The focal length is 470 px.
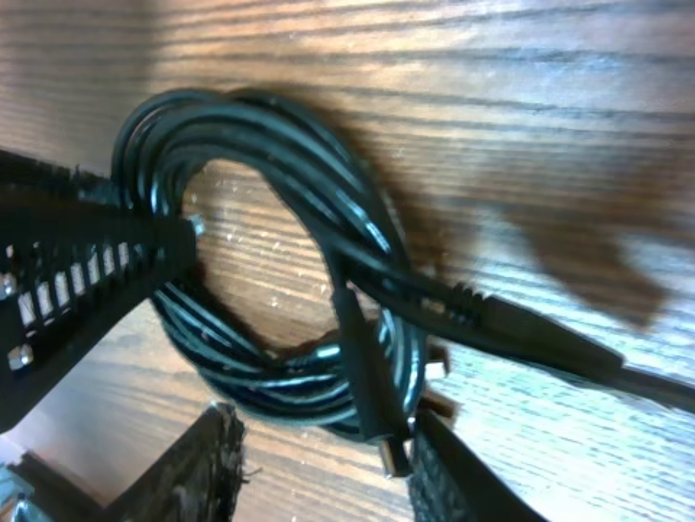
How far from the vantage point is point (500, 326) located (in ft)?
0.39

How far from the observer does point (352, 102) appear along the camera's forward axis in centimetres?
12.5

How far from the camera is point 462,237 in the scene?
12.5cm

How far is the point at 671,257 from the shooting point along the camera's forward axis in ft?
0.34

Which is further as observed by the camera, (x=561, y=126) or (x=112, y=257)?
(x=112, y=257)

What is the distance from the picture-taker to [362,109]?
12.4cm

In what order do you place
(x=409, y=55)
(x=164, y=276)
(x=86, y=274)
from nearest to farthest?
(x=409, y=55)
(x=86, y=274)
(x=164, y=276)

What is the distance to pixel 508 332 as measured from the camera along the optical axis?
0.12 m

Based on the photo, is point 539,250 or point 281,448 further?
point 281,448

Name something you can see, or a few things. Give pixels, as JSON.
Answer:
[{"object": "straight plug-ended strand", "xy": [365, 369]}]

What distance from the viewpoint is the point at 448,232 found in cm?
12.6

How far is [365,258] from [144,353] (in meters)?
0.16

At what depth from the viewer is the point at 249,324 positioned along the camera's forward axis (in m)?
0.18

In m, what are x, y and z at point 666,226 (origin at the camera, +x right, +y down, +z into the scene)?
(0.067, -0.007, 0.101)

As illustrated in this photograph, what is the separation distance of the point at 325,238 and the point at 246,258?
5.2 cm

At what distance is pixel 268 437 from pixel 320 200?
0.13 m

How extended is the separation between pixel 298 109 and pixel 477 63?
0.157 feet

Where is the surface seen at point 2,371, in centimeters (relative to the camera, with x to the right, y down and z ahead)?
(-8.8, 2.8, 11.6)
